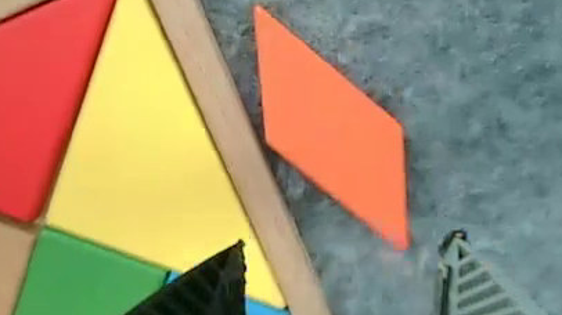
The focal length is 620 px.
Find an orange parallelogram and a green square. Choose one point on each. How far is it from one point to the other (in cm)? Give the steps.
Orange parallelogram: pixel (334, 125), depth ≈ 16.0 cm
Green square: pixel (85, 289), depth ≈ 16.7 cm
Offset across the image ≈ 7.9 cm
Depth offset = 16.7 - 16.0 = 0.7 cm
Straight-line distance = sqrt(offset across the image^2 + depth offset^2) = sqrt(7.9^2 + 0.7^2) = 7.9 cm
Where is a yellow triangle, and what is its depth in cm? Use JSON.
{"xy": [148, 152], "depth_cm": 15.9}
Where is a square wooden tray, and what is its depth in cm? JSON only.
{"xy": [237, 147], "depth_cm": 15.9}
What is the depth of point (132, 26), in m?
0.152
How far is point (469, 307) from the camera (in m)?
0.103
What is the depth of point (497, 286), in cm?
10.7
